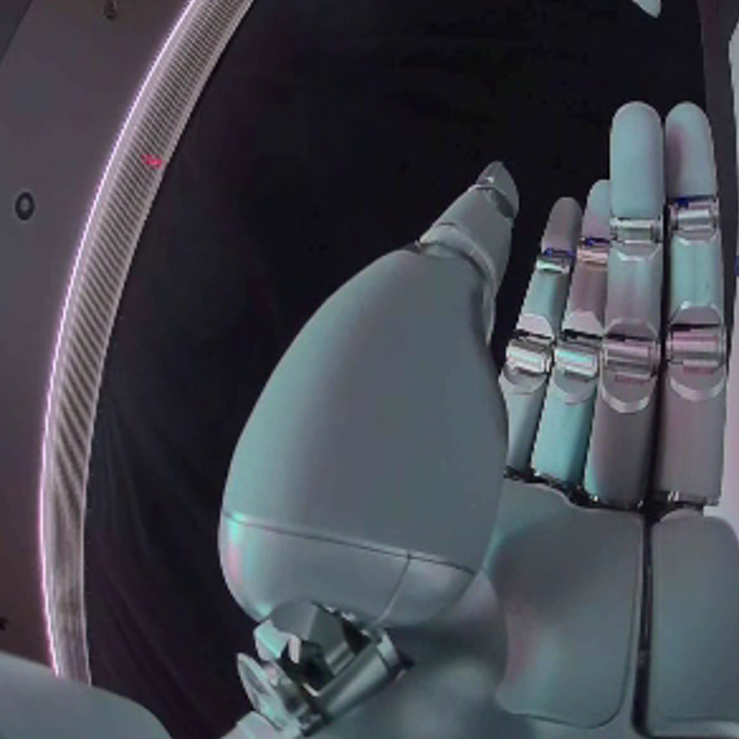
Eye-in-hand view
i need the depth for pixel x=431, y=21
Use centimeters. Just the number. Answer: 67.4
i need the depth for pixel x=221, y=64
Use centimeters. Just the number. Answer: 110.1
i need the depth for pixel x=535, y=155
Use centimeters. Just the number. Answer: 54.8
